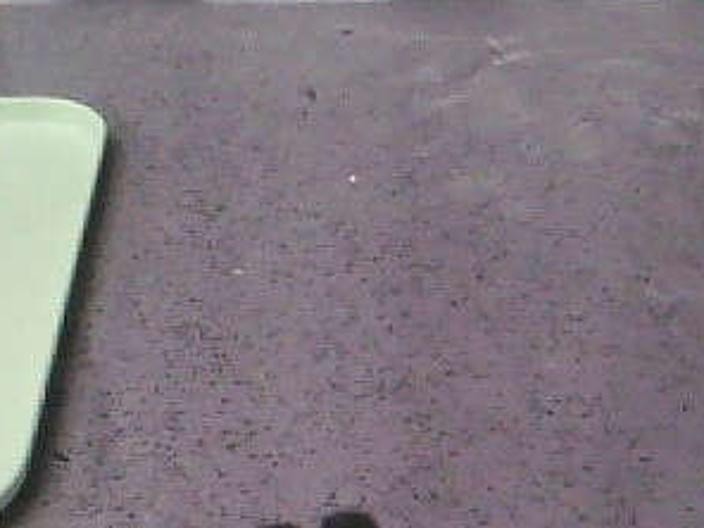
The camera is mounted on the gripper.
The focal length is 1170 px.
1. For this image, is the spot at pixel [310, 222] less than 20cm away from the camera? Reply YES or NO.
NO
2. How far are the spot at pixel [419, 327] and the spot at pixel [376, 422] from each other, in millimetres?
Best guess: 53mm.
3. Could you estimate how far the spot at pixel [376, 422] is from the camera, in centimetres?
Depth: 38.6cm.
